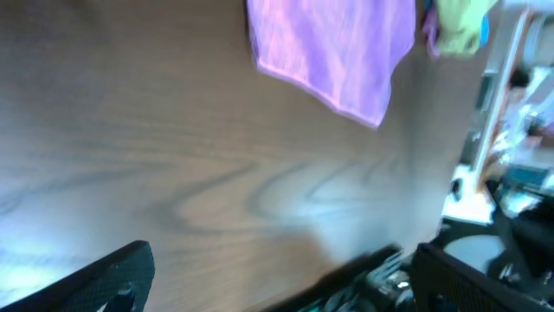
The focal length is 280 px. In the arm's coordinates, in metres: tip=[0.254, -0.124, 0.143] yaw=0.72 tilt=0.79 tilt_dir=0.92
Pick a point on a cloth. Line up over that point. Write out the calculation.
Cloth: pixel (331, 44)
Where the gripper would land: (124, 154)
Gap right in the image ≈ 0.225 m
Gap up in the image ≈ 0.084 m
Image right, in the arm's axes = (cos(yaw), sin(yaw)) = (cos(0.72), sin(0.72)) = (0.752, 0.659)
Image up, in the arm's axes = (-sin(yaw), cos(yaw)) = (-0.659, 0.752)
Move = gap right × image right + gap up × image up = 0.225 × (0.752, 0.659) + 0.084 × (-0.659, 0.752) = (0.114, 0.211) m
Goal = tip + move = (0.254, -0.124) + (0.114, 0.211) = (0.368, 0.087) m
Length of the move = √(0.114² + 0.211²) = 0.240 m
Lined up before moving (within 0.02 m)? 0.240 ≥ 0.02, so no
